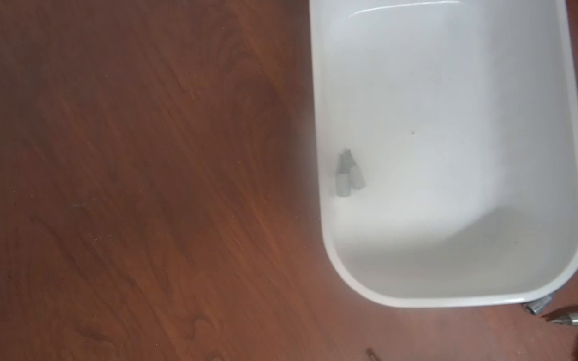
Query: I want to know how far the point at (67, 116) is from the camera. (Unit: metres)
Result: Around 0.313 m.
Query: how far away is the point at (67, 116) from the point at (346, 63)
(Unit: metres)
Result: Around 0.272 m.
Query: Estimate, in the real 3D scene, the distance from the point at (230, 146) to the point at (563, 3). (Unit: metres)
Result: Around 0.273 m.
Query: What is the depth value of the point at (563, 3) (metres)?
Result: Around 0.226 m.
